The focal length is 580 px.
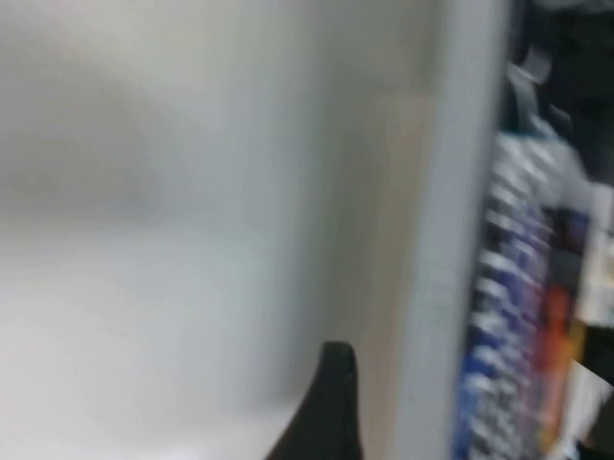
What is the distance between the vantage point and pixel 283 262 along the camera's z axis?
0.193m

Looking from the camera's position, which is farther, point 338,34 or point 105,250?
point 338,34

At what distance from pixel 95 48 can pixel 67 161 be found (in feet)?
0.088

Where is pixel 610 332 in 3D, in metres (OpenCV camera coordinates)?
(0.192, 0.059, 0.366)

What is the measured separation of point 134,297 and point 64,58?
5.7cm

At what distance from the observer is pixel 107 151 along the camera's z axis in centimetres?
13.6

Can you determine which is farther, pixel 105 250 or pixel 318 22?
pixel 318 22

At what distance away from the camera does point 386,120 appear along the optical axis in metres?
0.242

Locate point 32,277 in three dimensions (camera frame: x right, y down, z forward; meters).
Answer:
(-0.057, 0.008, 0.123)

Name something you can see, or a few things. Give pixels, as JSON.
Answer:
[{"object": "blurred book", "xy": [508, 317]}]

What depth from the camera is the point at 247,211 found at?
0.177m

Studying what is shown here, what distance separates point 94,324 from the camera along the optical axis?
13.4 centimetres

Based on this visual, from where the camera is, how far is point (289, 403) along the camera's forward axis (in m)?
0.200

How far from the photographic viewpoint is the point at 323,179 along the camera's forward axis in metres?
0.209

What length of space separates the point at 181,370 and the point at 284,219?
6.1cm

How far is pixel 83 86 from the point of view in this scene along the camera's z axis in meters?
0.130

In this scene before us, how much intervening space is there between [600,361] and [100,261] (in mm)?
336

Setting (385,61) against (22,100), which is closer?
(22,100)
